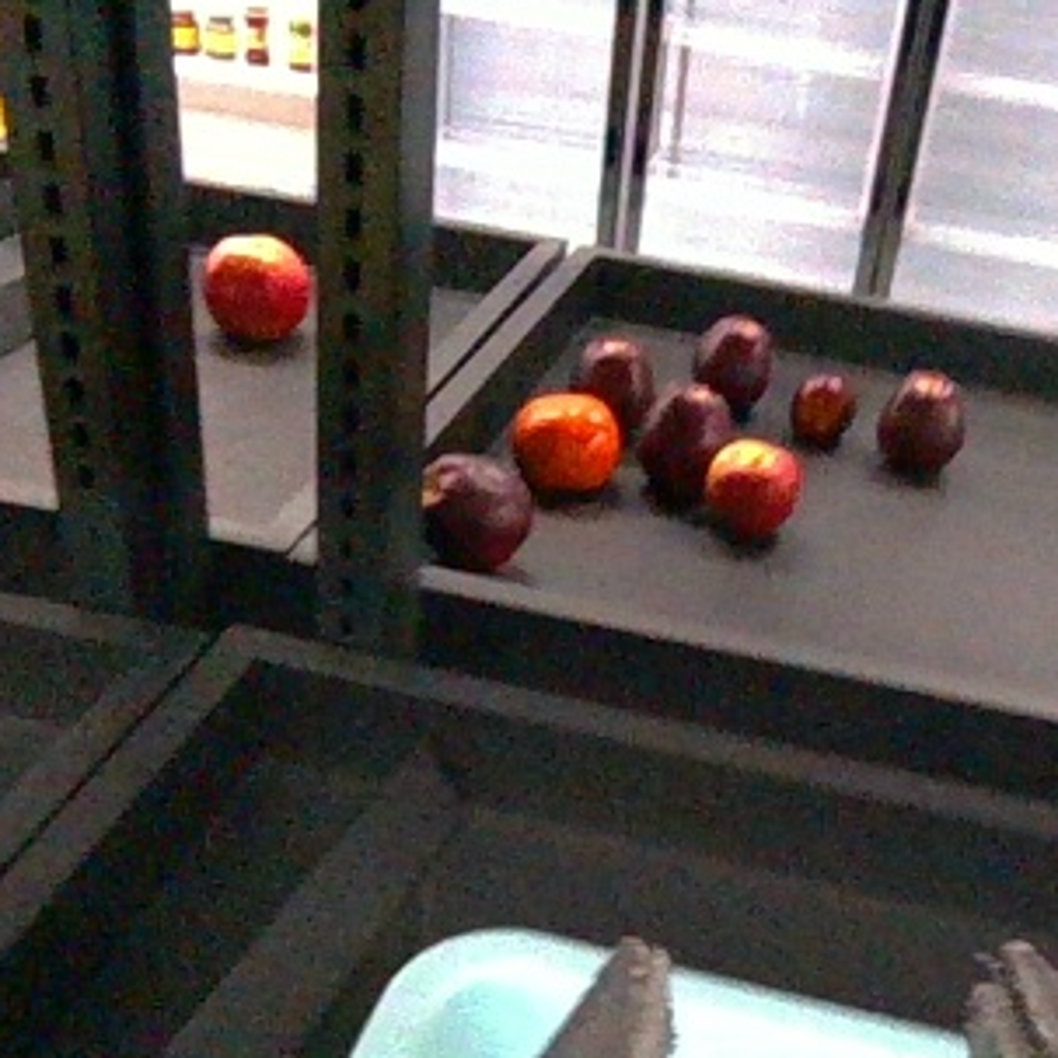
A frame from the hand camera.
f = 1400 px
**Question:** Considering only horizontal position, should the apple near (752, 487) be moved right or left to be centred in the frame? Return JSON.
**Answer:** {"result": "left"}

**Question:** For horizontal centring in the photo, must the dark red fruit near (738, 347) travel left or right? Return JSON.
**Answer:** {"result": "left"}

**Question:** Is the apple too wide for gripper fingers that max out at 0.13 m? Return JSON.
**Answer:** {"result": false}

